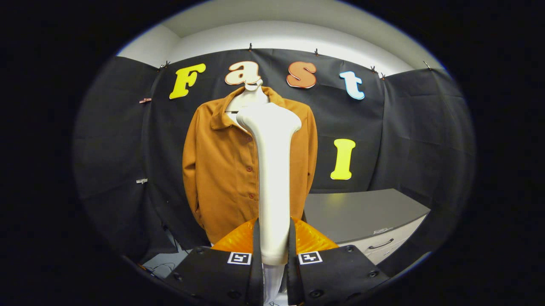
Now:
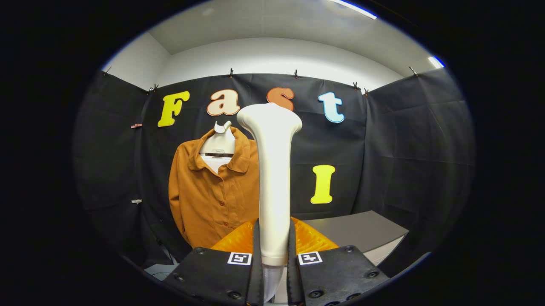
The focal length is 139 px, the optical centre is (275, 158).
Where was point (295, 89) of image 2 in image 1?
[317, 64]
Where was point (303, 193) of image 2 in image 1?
[324, 167]
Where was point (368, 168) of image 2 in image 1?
[385, 148]
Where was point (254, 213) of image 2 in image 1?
hidden
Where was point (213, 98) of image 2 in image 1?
[231, 69]
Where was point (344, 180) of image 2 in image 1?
[363, 157]
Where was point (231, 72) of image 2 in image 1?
[250, 46]
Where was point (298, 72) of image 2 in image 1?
[318, 51]
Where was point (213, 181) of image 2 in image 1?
[241, 141]
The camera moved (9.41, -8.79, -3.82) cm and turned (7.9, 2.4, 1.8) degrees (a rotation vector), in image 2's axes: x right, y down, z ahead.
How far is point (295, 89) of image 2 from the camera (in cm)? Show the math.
Match in image 1: (317, 64)
Lens distortion: too large to triangulate
Estimated depth ~ 87.4 cm
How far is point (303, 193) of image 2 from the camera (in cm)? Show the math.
Match in image 1: (324, 167)
Lens distortion: too large to triangulate
Estimated depth ~ 90.5 cm
